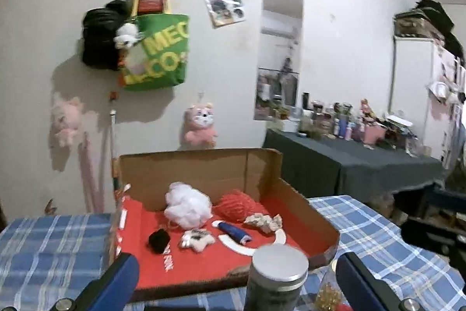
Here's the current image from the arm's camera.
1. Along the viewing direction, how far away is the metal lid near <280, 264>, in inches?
approx. 8.6 inches
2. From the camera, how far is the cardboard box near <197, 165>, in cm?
approx. 51.1 centimeters
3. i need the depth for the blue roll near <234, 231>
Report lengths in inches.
approx. 17.6 inches
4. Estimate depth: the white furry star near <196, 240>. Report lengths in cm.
approx. 41.5 centimeters
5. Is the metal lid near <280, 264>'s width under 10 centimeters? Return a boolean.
true
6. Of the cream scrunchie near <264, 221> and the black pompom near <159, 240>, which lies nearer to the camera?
the black pompom
